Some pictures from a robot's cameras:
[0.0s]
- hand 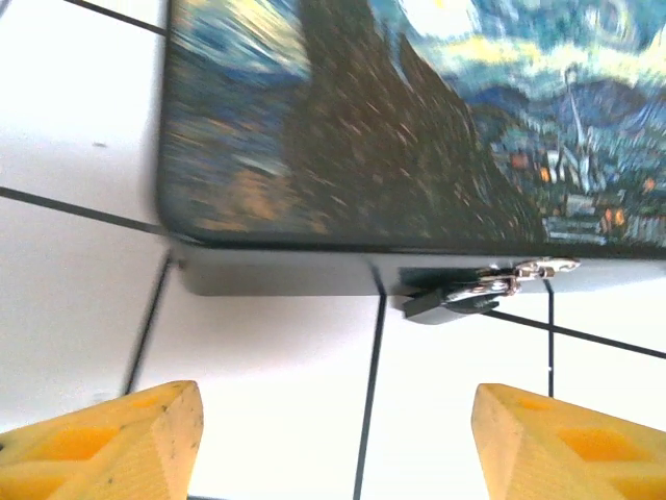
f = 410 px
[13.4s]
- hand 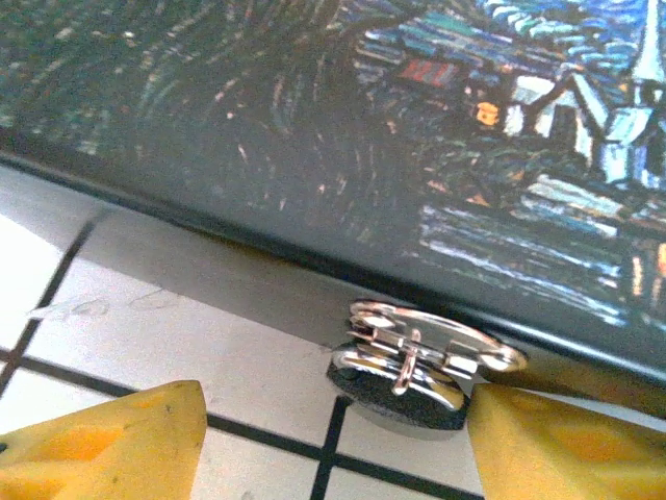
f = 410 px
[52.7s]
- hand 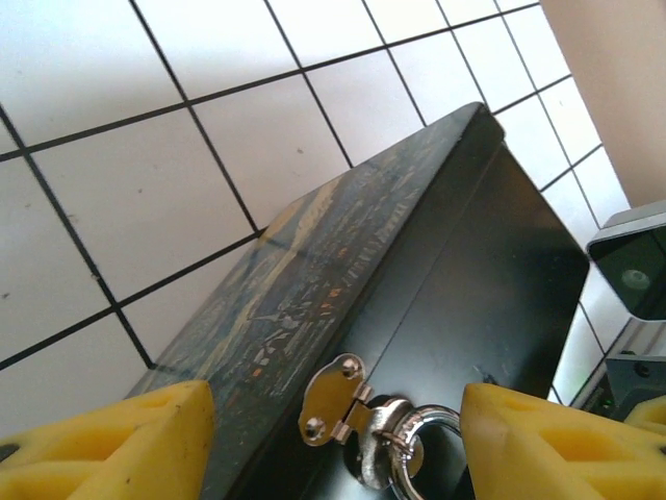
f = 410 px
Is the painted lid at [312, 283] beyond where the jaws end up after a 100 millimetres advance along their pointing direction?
no
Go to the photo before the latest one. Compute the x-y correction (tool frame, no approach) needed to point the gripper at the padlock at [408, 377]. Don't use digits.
twelve millimetres to the right; twenty millimetres up
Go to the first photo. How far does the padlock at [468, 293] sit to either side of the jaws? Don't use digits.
fifty-two millimetres to the right
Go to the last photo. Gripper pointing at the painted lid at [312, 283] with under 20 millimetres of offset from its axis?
yes
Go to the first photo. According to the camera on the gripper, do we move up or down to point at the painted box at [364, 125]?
up
